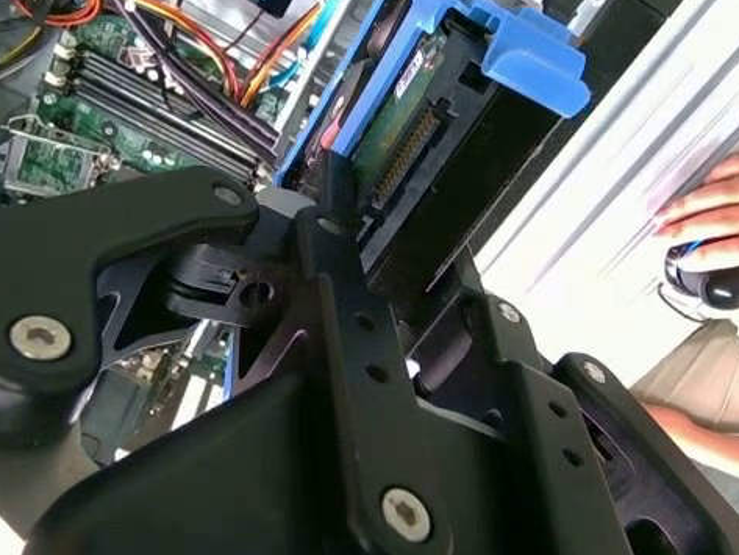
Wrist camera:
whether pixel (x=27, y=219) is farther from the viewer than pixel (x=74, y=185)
nope

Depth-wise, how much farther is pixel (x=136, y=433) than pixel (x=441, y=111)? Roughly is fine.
32 cm

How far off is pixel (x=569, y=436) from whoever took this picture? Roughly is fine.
9 cm

